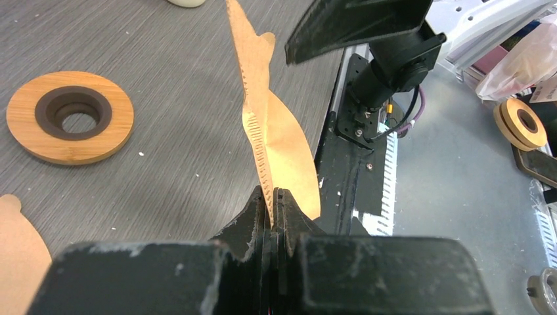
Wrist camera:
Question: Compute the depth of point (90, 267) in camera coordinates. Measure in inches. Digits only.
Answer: 1.2

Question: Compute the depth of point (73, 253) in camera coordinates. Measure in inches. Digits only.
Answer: 1.3

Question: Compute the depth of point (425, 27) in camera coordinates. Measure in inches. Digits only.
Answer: 14.2

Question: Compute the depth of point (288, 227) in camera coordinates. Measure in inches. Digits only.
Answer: 3.5

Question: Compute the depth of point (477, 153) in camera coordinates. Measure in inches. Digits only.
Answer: 22.3

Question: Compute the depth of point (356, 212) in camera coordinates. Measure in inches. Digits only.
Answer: 14.9

